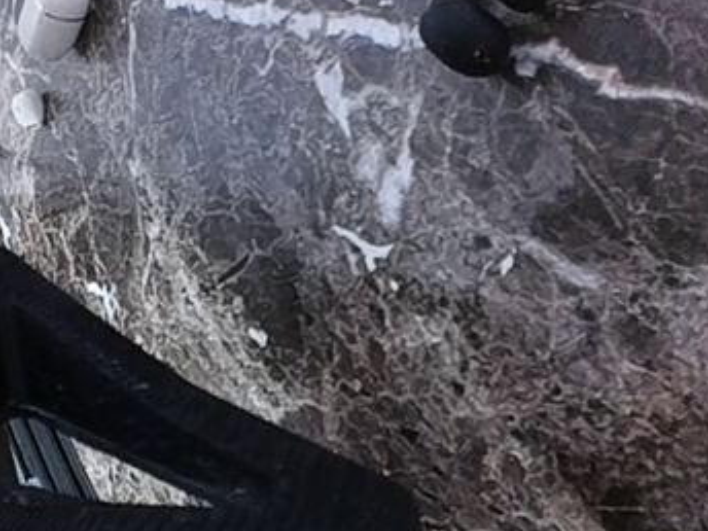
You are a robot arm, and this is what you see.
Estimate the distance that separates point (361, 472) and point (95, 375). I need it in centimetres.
Approximately 3.7 centimetres.

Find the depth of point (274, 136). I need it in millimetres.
Approximately 174 millimetres.

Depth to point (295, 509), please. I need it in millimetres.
Approximately 68 millimetres.

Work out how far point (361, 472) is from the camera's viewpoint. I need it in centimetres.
Approximately 7.6 centimetres.

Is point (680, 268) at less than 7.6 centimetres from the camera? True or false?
False.

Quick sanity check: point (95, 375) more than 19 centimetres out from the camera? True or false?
False.

